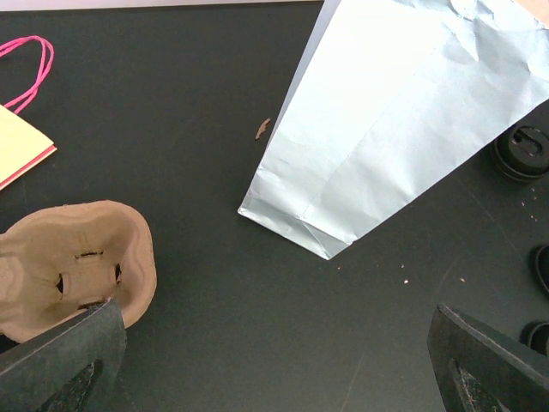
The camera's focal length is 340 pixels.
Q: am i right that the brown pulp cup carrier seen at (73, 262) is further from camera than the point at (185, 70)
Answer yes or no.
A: no
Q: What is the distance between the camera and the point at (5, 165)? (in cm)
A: 32.0 centimetres
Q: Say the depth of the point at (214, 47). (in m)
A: 0.474 metres
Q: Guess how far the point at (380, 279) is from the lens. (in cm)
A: 36.5 centimetres
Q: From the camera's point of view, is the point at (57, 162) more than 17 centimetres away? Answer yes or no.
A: yes
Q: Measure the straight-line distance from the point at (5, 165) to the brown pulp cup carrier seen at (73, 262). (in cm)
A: 13.0 centimetres
